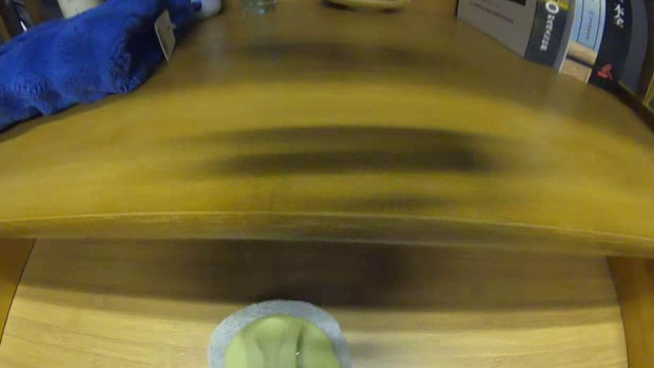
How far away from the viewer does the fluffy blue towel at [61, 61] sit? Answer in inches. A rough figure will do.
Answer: 5
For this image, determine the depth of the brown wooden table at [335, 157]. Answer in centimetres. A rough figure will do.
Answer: 11
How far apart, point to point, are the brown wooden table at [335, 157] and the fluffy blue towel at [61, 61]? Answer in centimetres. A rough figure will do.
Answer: 15
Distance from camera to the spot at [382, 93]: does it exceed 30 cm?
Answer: No
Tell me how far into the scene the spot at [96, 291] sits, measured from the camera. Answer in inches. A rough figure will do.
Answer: 8
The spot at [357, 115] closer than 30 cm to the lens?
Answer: Yes
